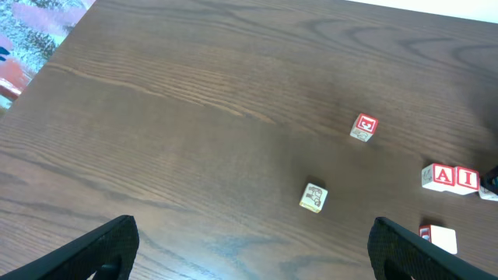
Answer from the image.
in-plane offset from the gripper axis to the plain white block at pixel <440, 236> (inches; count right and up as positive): (9.9, -7.4)
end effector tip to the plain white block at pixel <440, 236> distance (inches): 14.1
